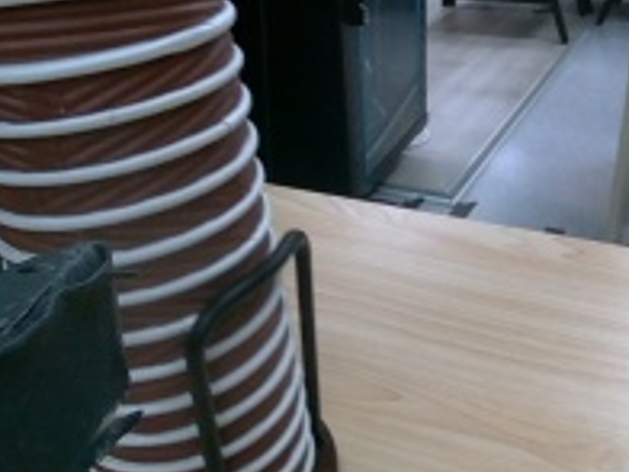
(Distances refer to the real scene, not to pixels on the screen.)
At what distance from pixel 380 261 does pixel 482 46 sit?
2797 mm

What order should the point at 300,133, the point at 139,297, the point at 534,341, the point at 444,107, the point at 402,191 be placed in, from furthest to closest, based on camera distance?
the point at 444,107
the point at 402,191
the point at 300,133
the point at 534,341
the point at 139,297

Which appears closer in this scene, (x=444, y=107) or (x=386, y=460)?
(x=386, y=460)

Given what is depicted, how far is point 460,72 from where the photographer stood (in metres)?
2.76

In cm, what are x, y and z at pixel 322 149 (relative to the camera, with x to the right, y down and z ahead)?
(2.3, -19.5, 157.0)

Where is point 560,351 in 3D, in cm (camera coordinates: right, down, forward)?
(13.4, 6.3, 36.7)

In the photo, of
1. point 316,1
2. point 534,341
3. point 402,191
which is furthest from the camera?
point 402,191

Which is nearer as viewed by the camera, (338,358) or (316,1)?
(338,358)

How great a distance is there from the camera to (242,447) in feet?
0.82

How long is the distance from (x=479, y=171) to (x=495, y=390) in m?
1.69

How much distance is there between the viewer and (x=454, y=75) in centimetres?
271.4

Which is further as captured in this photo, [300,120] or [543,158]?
[543,158]

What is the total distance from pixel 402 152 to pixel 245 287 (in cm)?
192.0

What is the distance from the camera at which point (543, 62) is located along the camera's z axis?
109.97 inches

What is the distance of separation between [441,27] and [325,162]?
2.04m

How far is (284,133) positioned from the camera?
1.54m

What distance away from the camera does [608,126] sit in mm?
2188

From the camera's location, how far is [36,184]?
192 millimetres

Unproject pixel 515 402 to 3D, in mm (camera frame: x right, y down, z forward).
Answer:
(100, 83, 339)

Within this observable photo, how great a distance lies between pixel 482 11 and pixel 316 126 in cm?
242.3

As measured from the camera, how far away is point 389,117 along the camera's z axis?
1.93m

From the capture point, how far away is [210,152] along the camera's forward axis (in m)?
0.21

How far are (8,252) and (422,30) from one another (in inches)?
77.40
